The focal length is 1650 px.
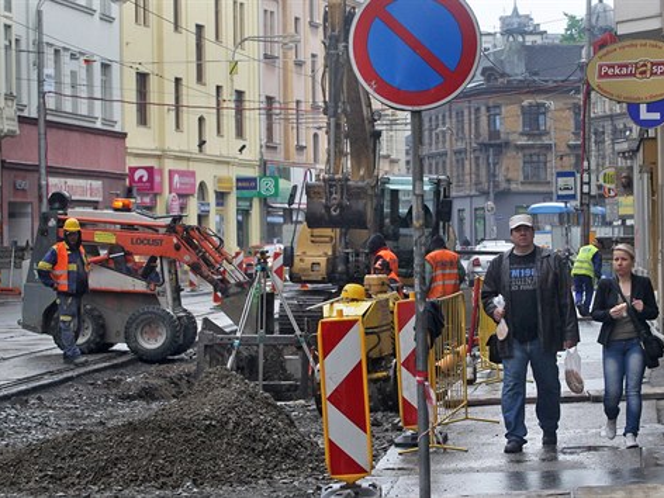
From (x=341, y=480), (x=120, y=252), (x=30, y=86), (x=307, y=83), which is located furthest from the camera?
(x=307, y=83)

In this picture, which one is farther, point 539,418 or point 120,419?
point 120,419

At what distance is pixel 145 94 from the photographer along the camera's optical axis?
2370 inches

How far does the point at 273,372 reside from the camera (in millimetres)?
18331

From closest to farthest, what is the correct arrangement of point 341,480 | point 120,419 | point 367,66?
point 367,66 < point 341,480 < point 120,419

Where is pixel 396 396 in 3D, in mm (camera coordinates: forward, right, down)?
(15795, 613, 1408)

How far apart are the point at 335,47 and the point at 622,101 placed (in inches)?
420

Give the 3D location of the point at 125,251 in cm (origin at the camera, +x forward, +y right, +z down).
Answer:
(2233, -278, 3)

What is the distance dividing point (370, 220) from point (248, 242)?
46469 mm

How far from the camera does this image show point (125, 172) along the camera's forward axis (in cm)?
5836

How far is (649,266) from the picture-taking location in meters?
31.0

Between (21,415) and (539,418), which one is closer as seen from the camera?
(539,418)

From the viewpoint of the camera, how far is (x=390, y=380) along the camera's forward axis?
1549 cm

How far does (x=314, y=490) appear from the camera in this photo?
11005mm

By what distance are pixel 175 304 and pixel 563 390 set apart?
7.80 meters

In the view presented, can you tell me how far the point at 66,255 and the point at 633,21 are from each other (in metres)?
9.45

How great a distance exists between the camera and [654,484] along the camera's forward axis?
10.0 metres

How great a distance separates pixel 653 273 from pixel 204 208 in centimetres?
3596

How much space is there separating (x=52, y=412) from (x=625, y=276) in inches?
263

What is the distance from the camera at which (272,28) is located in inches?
2919

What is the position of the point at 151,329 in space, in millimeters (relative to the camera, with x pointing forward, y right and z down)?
(21949, -2398, 1073)

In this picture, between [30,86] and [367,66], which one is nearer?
[367,66]

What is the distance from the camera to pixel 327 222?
25164 millimetres
